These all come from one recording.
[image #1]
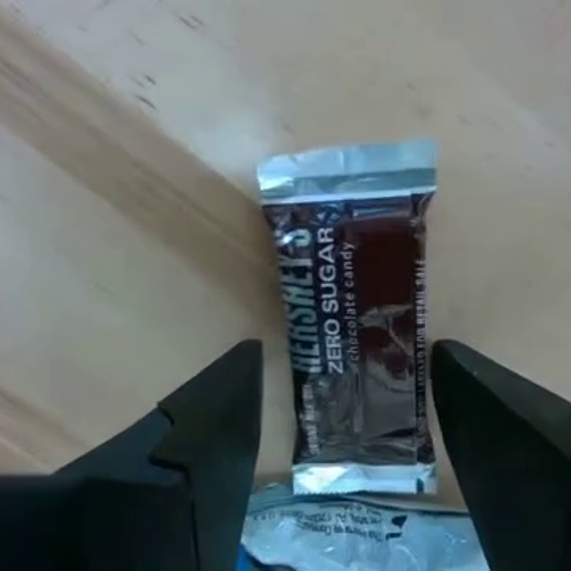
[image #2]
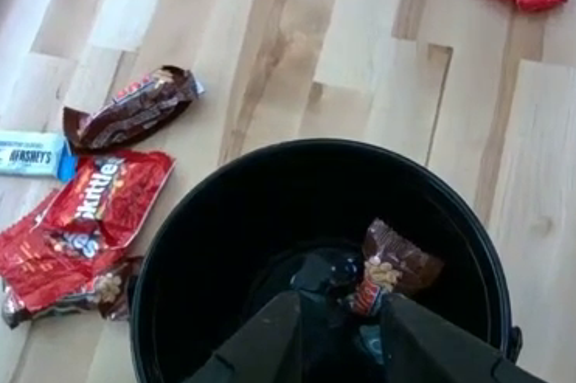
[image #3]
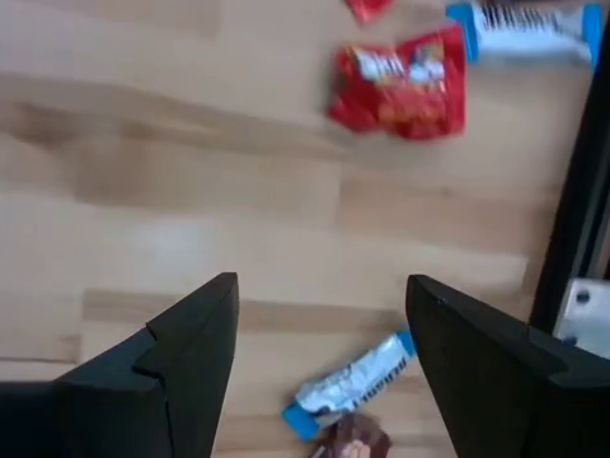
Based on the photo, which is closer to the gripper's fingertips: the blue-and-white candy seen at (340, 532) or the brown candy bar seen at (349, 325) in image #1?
The brown candy bar.
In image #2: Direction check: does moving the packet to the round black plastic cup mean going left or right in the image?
Left.
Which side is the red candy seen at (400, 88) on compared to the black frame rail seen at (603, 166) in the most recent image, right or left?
Left.
